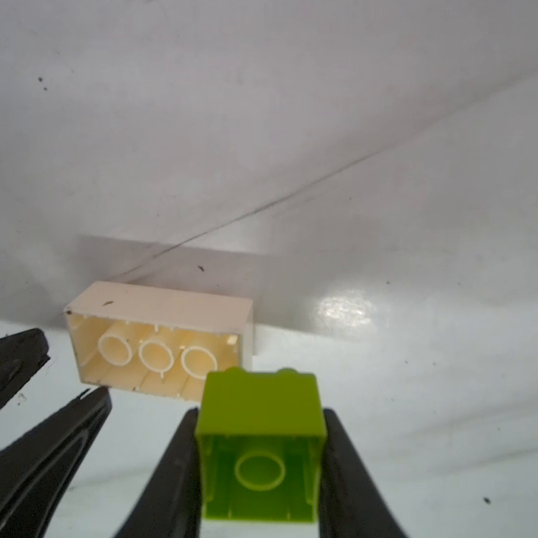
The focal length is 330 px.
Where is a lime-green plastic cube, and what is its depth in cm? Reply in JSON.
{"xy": [260, 426], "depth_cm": 8.0}
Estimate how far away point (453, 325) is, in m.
0.116
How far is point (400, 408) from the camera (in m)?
0.133
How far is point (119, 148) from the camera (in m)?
0.115
